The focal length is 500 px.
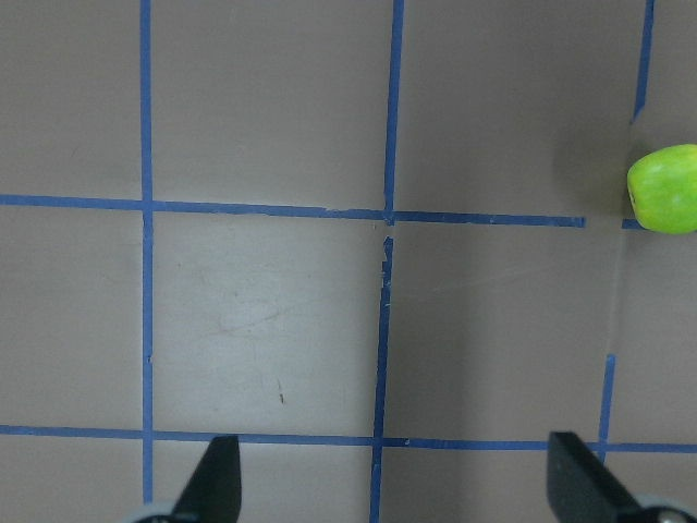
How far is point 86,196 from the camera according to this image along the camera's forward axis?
1.622 ft

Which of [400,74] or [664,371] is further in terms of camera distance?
[664,371]

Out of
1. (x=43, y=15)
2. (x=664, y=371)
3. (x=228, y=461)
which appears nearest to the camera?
(x=228, y=461)

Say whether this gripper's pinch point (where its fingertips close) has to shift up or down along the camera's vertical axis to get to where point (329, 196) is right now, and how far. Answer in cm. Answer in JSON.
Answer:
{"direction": "up", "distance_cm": 12.4}

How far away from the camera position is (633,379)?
0.53 meters

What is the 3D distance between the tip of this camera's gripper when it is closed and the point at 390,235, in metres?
0.36

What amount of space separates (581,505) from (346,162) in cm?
41.0

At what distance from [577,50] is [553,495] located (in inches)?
18.48

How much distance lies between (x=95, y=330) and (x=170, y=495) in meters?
0.19

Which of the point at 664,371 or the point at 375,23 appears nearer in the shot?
the point at 375,23

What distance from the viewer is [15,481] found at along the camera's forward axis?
530 millimetres

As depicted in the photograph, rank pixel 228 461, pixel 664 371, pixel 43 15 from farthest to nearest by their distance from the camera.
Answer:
pixel 664 371, pixel 43 15, pixel 228 461

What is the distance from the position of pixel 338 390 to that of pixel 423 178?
23.4 centimetres

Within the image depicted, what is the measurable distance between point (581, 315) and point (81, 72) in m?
0.55

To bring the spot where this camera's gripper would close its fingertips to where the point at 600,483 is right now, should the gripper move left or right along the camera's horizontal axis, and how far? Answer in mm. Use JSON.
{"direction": "right", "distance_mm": 44}

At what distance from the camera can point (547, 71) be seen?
489 mm

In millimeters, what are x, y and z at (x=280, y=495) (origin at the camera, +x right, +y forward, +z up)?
(-76, 538, -247)

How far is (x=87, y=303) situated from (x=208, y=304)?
12.1cm

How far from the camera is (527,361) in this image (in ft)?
1.73

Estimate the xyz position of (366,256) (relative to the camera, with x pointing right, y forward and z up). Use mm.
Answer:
(15, 508, 7)

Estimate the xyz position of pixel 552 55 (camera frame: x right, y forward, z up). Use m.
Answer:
(0.194, 0.488, 0.202)

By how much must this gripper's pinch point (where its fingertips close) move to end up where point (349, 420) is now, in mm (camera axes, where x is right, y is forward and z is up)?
(-15, 369, -107)

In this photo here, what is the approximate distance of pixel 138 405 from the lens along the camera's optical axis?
1.715 ft

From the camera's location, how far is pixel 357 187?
0.50m

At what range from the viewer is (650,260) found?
0.52 meters

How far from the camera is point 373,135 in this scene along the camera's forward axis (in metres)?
0.49
